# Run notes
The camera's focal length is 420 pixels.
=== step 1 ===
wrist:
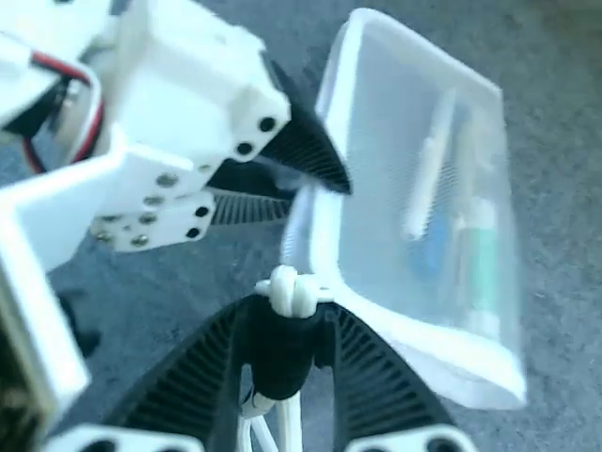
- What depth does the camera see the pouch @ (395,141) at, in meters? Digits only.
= 0.282
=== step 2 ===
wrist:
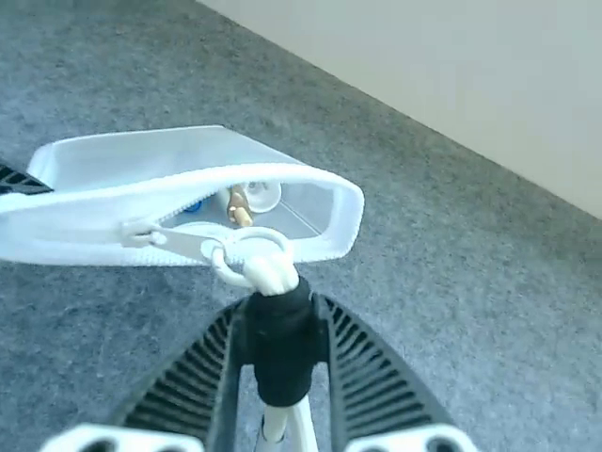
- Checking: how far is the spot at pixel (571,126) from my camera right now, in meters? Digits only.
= 0.429
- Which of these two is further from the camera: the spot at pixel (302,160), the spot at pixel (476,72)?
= spot at pixel (476,72)
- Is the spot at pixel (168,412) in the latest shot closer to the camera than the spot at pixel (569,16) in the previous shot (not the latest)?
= Yes
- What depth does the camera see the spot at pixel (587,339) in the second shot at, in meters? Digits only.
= 0.360
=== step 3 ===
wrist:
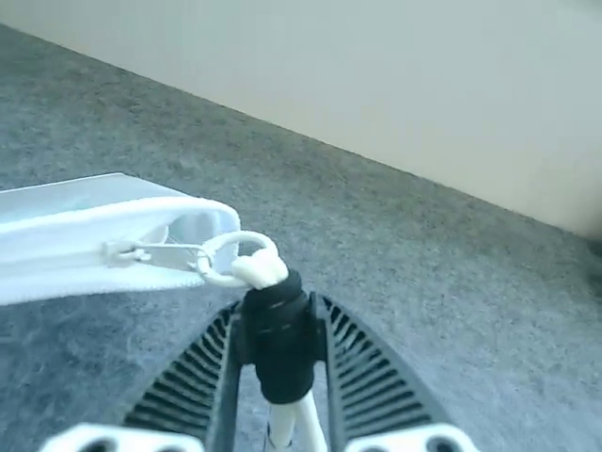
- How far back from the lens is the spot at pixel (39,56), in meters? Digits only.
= 0.460
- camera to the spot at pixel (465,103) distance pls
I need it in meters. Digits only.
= 0.485
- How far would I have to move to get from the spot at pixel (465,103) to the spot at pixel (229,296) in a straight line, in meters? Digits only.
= 0.350
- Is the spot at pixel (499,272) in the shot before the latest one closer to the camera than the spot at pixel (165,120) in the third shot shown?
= Yes
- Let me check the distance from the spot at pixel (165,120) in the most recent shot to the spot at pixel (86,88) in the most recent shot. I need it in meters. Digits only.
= 0.086
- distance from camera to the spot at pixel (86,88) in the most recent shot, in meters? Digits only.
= 0.446
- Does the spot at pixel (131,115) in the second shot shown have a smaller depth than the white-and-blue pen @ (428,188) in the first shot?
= No
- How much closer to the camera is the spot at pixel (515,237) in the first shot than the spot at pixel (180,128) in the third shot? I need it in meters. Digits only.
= 0.165
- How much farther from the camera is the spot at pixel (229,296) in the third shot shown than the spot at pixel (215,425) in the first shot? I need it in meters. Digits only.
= 0.229
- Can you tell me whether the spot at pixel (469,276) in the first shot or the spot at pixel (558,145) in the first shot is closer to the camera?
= spot at pixel (469,276) in the first shot
